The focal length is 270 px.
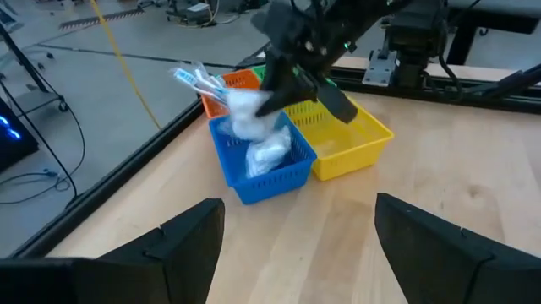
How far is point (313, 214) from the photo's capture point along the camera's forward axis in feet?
1.124

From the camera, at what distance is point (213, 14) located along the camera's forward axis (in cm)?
445.1

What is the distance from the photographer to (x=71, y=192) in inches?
62.80

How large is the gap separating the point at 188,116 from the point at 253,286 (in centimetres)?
34.6

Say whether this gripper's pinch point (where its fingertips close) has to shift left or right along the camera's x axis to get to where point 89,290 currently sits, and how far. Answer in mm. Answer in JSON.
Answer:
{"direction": "left", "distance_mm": 37}

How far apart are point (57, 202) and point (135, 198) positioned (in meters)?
1.565

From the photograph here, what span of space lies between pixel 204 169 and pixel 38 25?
551.3cm

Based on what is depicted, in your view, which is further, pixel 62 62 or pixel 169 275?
pixel 62 62

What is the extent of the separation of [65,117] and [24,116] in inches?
10.02

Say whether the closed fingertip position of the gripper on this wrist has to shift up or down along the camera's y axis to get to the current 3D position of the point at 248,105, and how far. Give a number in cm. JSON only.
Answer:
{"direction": "up", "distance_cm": 8.1}

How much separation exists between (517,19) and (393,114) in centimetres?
51.9

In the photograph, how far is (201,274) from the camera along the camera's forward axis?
0.082 meters

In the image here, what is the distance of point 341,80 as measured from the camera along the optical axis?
0.572 m

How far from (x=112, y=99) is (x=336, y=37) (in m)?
2.709

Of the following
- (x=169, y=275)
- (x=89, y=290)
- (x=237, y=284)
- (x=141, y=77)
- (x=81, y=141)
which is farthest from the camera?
(x=141, y=77)

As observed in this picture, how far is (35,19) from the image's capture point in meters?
4.397

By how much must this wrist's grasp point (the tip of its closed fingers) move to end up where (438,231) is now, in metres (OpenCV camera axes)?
(0.034, 0.001, -0.038)

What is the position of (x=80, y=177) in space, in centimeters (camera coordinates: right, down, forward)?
(-119.8, 14.4, 169.3)

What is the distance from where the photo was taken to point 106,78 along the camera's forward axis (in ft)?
9.430

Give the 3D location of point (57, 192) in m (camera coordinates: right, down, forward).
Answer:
(-1.269, 0.226, 1.600)

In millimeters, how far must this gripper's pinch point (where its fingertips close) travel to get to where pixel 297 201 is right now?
256

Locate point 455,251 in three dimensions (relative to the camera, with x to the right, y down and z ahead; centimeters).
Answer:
(4.3, 2.3, 6.4)

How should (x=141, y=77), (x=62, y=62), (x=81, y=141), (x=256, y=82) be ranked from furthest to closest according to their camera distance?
(x=62, y=62) → (x=141, y=77) → (x=81, y=141) → (x=256, y=82)

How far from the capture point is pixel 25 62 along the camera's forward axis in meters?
2.359

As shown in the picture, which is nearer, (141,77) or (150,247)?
(150,247)

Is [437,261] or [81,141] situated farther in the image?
[81,141]

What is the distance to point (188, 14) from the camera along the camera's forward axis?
420.4 centimetres
